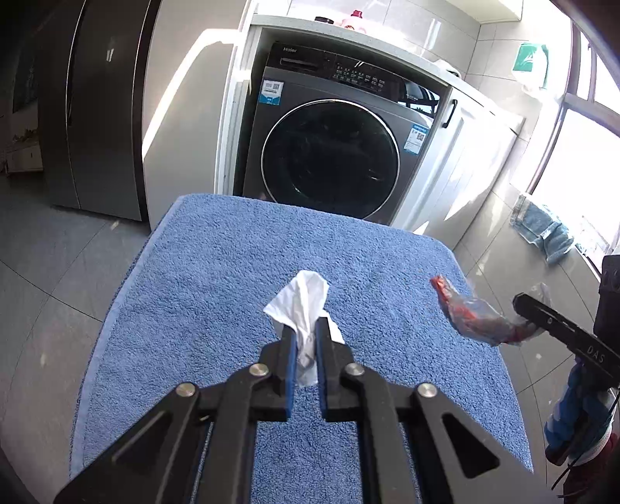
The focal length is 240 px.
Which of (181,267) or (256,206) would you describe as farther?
(256,206)

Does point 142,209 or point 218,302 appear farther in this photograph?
point 142,209

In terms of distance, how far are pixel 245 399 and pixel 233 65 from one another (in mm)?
783

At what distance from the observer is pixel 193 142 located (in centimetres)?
65.2

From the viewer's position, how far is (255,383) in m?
0.07

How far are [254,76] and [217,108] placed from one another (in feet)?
0.57

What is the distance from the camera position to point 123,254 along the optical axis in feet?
2.70

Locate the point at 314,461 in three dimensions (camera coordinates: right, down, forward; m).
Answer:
(0.007, 0.178, 0.157)

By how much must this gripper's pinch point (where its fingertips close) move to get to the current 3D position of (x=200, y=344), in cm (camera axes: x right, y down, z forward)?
(-10.7, 5.0, 8.4)

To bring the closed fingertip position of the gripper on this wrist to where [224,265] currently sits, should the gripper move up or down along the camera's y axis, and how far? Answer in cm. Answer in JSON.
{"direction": "up", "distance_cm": 2.9}

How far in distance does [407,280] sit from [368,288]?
85 mm

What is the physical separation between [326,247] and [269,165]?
20.55 inches

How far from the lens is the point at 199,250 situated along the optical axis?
1.020ft

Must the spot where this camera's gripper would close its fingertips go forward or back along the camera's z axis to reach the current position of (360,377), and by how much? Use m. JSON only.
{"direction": "back", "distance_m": 0.059}

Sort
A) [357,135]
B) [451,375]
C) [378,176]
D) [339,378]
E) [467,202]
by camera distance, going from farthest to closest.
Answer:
[467,202]
[378,176]
[357,135]
[451,375]
[339,378]

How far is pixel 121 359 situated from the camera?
0.17 m

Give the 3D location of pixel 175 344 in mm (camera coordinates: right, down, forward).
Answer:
(-134, 85, 207)

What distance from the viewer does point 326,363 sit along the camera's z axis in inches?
3.21

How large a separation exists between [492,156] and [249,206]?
0.99m

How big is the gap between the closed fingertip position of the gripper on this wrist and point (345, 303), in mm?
184

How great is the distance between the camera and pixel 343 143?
705 millimetres

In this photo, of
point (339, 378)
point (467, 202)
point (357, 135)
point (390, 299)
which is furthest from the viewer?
point (467, 202)

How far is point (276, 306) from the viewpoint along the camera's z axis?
0.12m

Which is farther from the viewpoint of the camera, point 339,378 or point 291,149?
point 291,149

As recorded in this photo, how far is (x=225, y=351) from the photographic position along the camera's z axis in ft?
0.72

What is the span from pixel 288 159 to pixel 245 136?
182 mm

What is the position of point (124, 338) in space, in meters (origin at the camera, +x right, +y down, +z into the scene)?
(-0.194, 0.082, 0.188)
